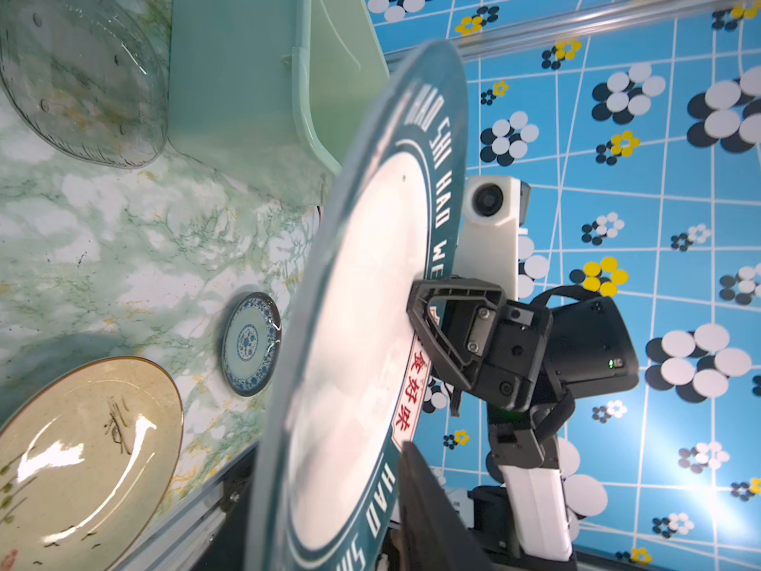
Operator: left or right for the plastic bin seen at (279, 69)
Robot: For the plastic bin seen at (279, 69), it's left.
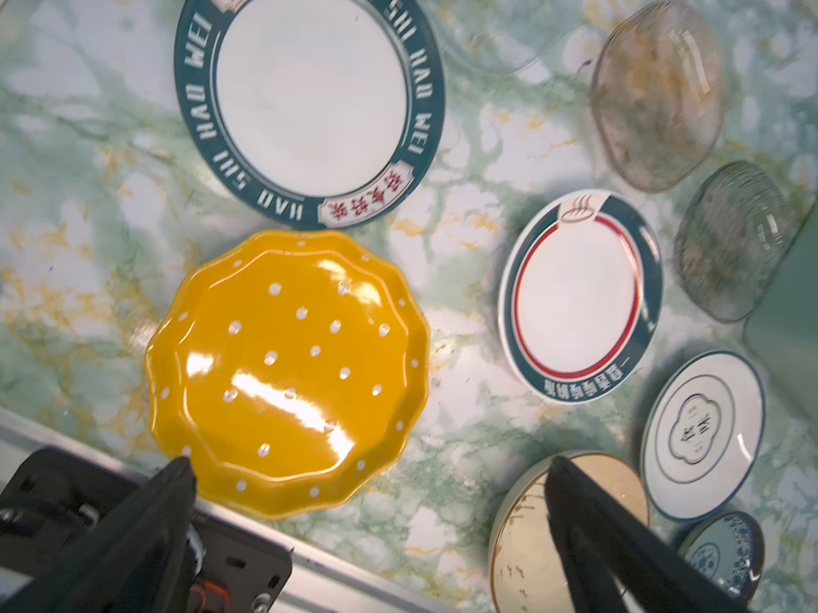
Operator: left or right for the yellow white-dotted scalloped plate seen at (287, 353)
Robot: For the yellow white-dotted scalloped plate seen at (287, 353), it's left.
